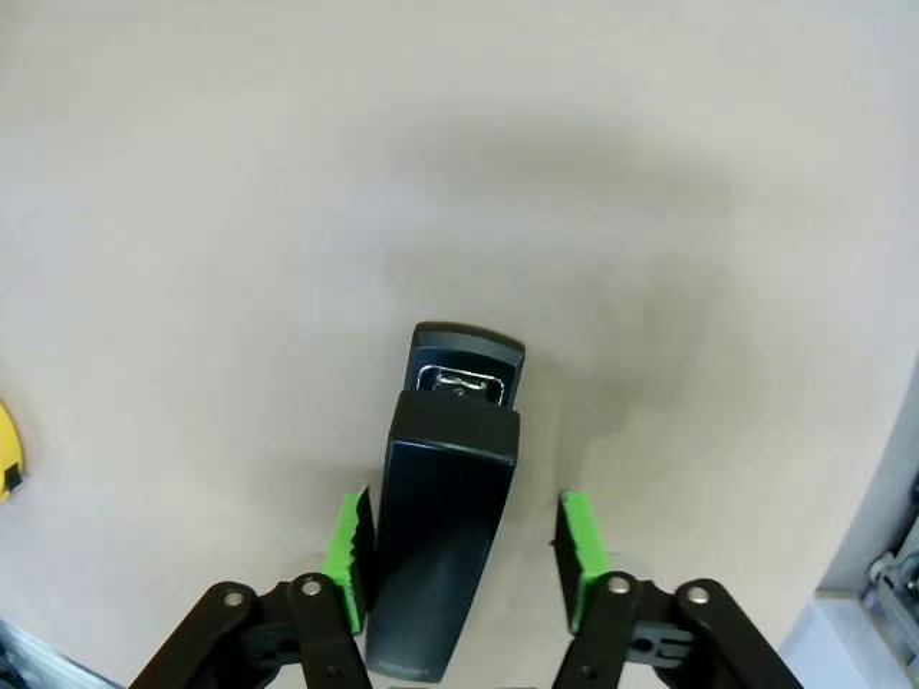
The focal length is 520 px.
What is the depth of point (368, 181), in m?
0.141
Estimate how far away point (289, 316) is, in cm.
15.5
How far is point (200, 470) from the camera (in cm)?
17.5
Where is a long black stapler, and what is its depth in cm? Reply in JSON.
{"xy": [448, 475], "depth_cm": 10.1}
